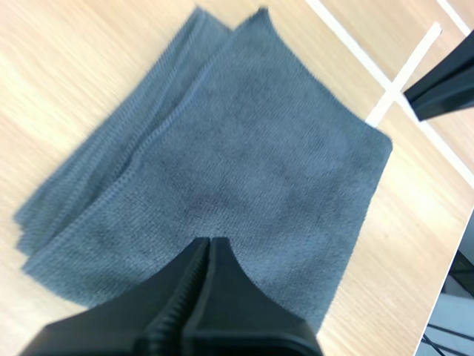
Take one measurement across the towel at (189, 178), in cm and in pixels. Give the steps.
Actual size ≈ 19.4 cm
Edges: (114, 112), (330, 303)
Size in the image = √((330 - 114)² + (303 - 112)²) = 288 px
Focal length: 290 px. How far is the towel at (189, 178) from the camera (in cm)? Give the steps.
Distance = focal length × actual size / size in the image = 290 × 19.4 / 288 = 19.5 cm
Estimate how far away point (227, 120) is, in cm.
20.3
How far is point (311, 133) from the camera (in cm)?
22.9
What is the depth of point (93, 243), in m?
0.149
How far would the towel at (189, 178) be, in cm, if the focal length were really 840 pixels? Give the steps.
Distance = focal length × actual size / size in the image = 840 × 19.4 / 288 = 56.6 cm
